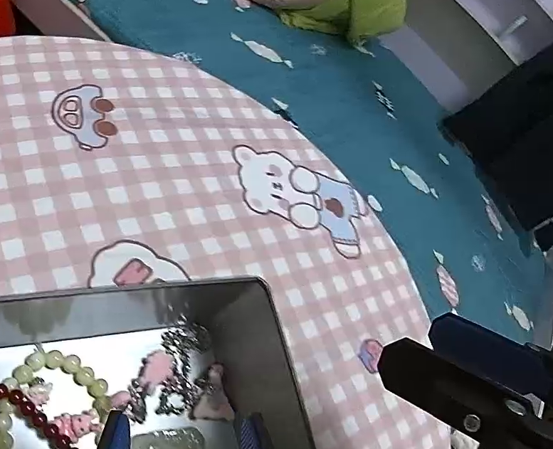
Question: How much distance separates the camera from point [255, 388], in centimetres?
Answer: 20.4

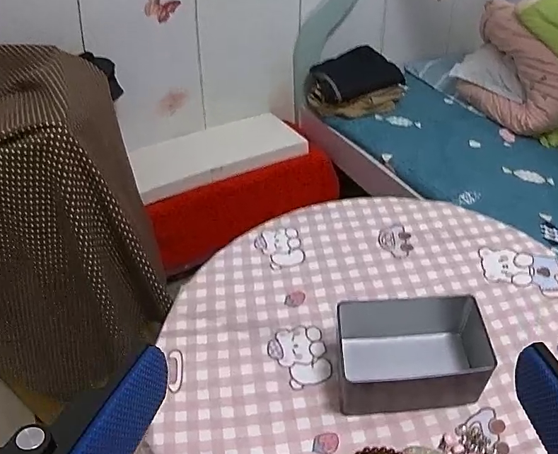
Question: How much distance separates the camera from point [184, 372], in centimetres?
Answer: 44.1

